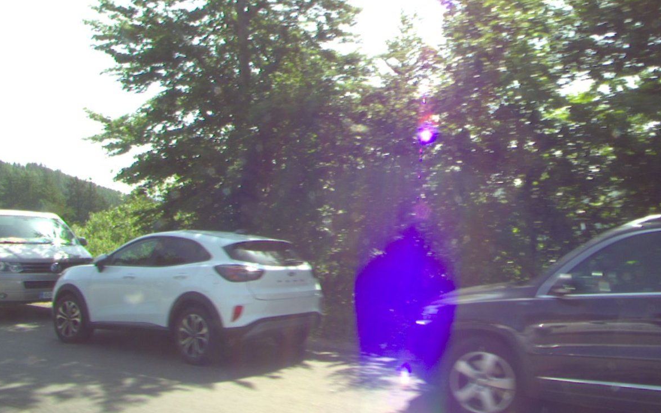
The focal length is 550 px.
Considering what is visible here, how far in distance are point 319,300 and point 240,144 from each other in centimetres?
452

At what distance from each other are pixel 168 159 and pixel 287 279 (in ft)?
19.4

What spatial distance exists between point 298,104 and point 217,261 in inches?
139

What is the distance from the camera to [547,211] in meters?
6.74

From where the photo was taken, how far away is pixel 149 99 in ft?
45.9

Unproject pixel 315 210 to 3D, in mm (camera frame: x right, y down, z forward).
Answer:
(-275, 91, 11427)

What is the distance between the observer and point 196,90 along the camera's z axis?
13.0 meters

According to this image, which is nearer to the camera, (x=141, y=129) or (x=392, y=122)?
(x=392, y=122)

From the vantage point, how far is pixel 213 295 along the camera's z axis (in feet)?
21.2

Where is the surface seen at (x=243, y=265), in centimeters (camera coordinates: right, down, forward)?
(-98, 65, 653)

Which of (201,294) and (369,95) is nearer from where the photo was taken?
(201,294)

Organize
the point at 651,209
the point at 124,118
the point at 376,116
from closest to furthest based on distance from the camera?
1. the point at 651,209
2. the point at 376,116
3. the point at 124,118

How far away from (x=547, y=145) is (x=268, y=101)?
538 cm

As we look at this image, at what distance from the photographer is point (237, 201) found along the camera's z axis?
12604mm

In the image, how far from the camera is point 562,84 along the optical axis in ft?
22.9

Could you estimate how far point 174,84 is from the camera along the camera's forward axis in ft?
35.3

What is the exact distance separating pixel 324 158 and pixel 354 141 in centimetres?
113

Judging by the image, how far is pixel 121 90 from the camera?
11.0m

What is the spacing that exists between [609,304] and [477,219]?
379 cm

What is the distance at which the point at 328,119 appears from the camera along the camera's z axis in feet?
34.9

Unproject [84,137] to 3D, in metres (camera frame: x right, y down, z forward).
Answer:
(-5.93, -1.63, 14.57)

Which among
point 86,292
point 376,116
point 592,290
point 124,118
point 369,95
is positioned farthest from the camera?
point 124,118

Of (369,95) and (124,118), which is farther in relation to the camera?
(124,118)
